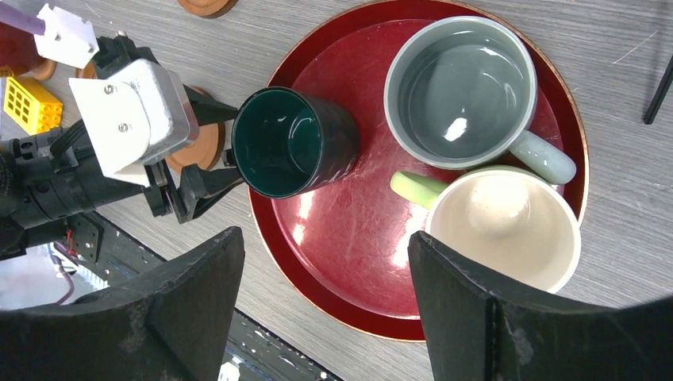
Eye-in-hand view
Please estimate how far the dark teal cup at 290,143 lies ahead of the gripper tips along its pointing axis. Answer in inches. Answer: about 6.9 in
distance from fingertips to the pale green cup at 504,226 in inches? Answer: about 7.9 in
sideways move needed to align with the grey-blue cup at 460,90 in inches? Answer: right by 4.3 in
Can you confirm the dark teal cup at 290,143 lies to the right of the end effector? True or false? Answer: false
